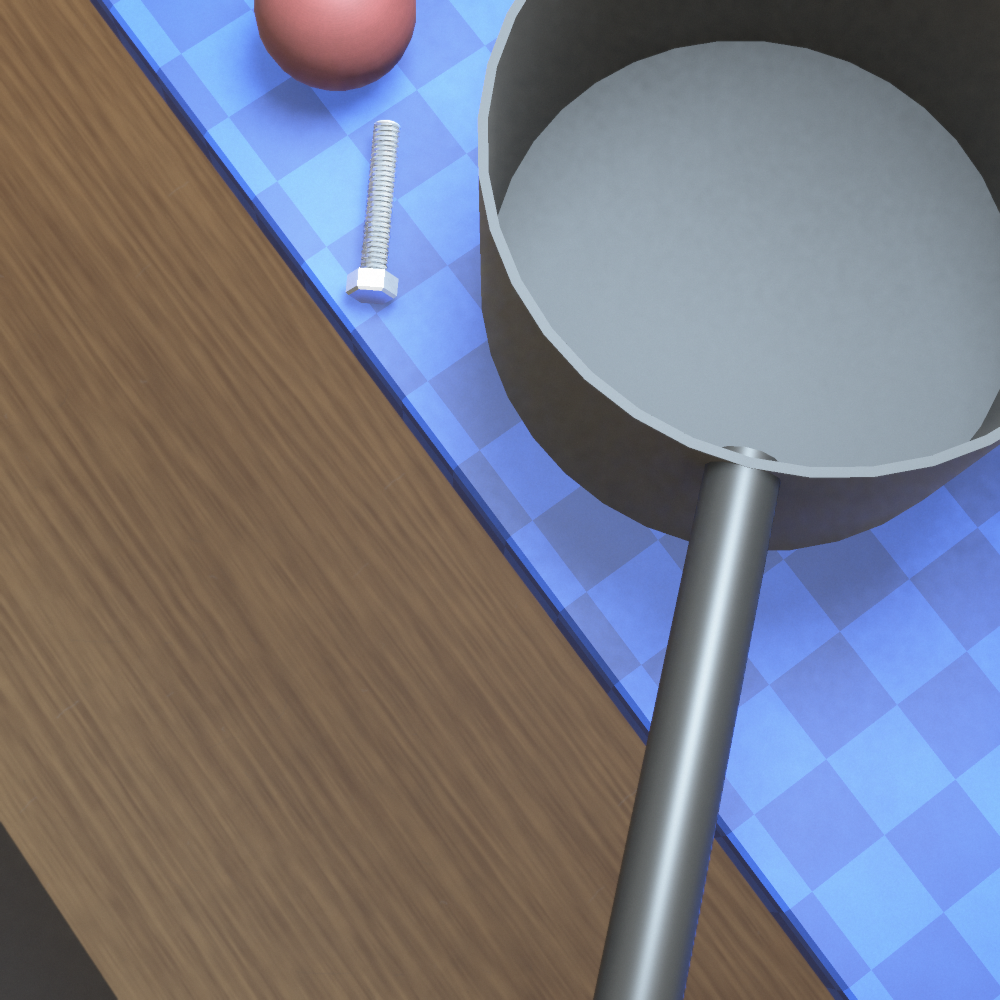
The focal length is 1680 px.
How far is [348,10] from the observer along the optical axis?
564mm

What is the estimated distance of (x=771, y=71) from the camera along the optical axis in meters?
0.616

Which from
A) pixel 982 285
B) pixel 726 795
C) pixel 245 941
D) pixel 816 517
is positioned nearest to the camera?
pixel 816 517

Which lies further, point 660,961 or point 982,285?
point 982,285

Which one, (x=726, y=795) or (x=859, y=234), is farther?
(x=859, y=234)

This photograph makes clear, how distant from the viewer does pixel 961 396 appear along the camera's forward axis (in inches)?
23.19

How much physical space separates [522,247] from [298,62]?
0.328 ft

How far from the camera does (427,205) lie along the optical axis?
1.982ft

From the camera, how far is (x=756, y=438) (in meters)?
0.583

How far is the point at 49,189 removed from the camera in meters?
1.410

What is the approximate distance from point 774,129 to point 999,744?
0.232 m

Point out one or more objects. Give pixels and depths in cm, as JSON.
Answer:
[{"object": "bolt", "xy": [378, 220], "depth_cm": 59.0}]

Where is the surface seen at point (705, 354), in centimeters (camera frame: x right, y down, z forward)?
(7.2, -5.1, 59.0)

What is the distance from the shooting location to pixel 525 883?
1290 millimetres

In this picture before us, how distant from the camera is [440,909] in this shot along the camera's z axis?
1.284 m

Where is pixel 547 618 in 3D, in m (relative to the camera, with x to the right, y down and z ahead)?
(0.038, 0.094, 1.338)

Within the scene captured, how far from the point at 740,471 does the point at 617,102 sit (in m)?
0.201

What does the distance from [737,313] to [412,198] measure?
0.405 feet
